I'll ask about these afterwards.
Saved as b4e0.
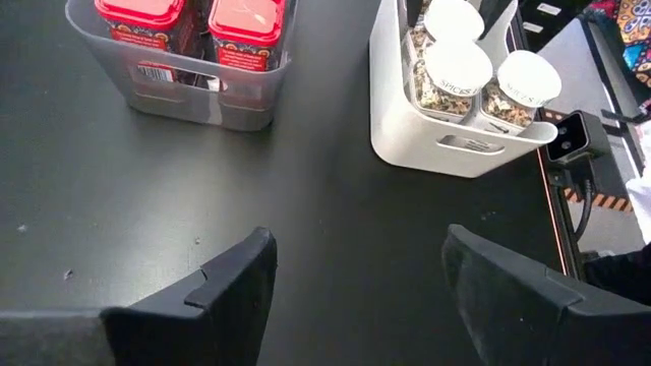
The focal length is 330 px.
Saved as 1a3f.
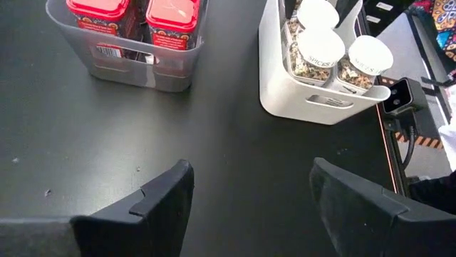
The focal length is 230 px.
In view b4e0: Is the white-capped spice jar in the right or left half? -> Right.
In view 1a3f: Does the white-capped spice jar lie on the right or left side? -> Right.
